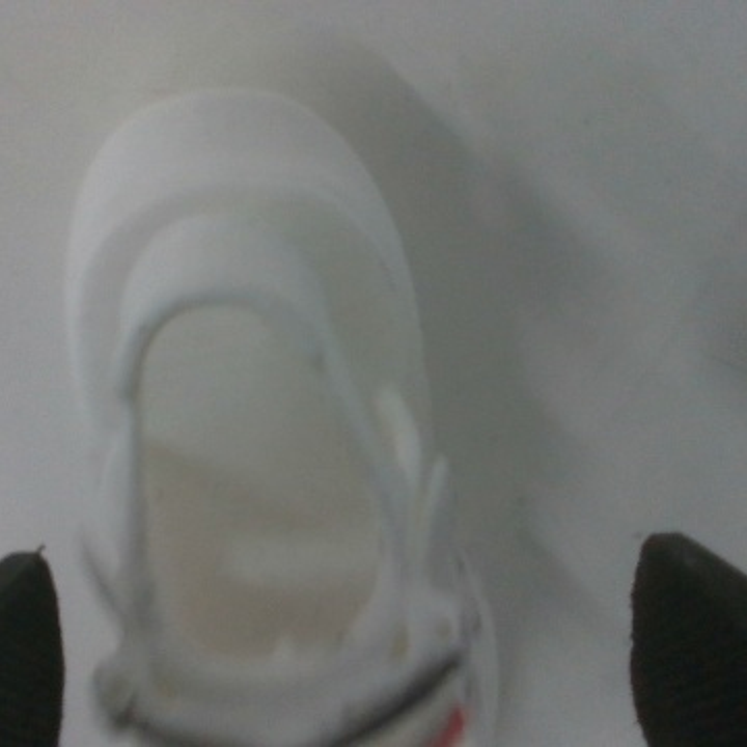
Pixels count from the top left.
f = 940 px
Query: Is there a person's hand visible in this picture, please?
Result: No, there is no person's hand in view.
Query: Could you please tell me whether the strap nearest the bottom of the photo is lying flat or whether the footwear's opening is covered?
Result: The footwear's opening is uncovered, so its inside can be seen.
Query: If I want the fingers aimed exactly at the shoe near (254, 395), how do I shift them without going forward (metres)?
Result: Go 0.014 metres to the left and 0.014 metres up.
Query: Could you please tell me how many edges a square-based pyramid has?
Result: Eight edges
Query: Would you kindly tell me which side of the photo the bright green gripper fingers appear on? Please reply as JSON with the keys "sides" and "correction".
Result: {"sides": ["left", "right"], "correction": "The gripper fingers are dark, not bright green."}
